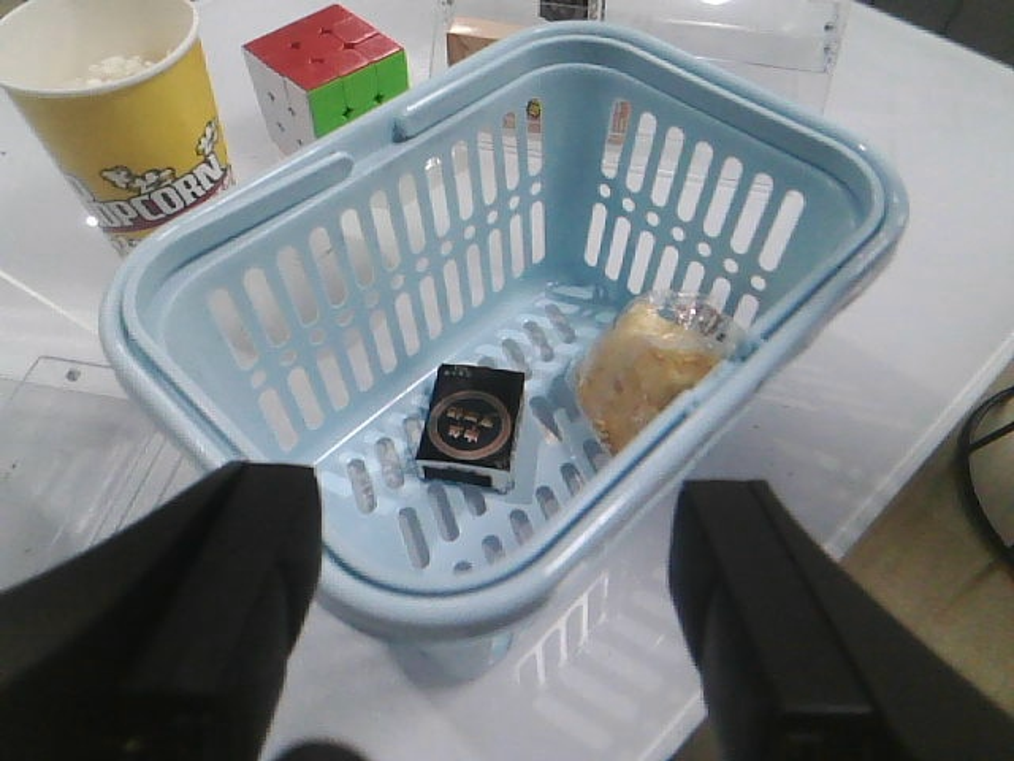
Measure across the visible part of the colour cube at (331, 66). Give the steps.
Real size: about 11.5 cm
Edge pixels: (259, 102), (388, 38)
Size in the image = sqrt((388 - 259)^2 + (102 - 38)^2) = 144 px
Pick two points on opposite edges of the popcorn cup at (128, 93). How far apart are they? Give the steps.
Real size: about 10.6 cm
Edge pixels: (46, 147), (201, 47)
Size in the image = sqrt((201 - 46)^2 + (147 - 47)^2) = 184 px
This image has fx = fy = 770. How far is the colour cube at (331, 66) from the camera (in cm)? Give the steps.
Distance = focal length * real size / size in the image = 770 * 11.5 / 144 = 61.5 cm
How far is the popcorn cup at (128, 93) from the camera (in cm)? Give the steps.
Distance = focal length * real size / size in the image = 770 * 10.6 / 184 = 44.4 cm
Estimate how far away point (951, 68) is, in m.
0.728
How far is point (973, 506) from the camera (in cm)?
131.9
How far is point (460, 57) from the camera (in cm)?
62.5
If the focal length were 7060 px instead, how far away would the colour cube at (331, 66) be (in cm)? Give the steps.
Distance = focal length * real size / size in the image = 7060 * 11.5 / 144 = 563.8 cm
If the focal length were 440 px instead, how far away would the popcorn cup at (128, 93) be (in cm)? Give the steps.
Distance = focal length * real size / size in the image = 440 * 10.6 / 184 = 25.3 cm
